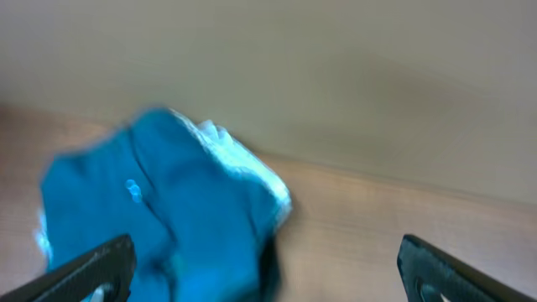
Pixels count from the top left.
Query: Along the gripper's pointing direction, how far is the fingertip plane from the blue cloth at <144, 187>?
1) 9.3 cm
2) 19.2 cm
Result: 2) 19.2 cm
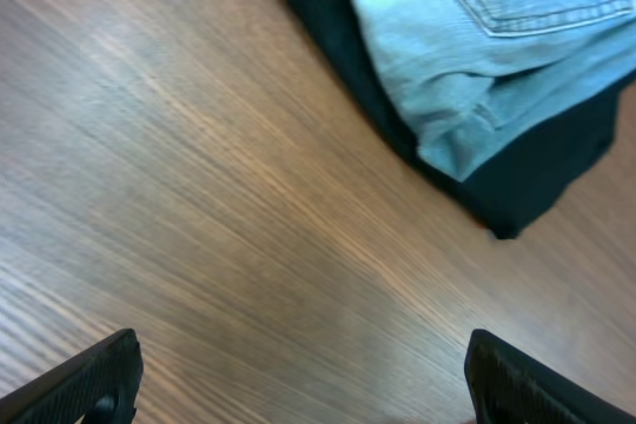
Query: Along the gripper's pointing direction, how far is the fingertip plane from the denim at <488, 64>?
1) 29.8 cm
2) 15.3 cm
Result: 2) 15.3 cm
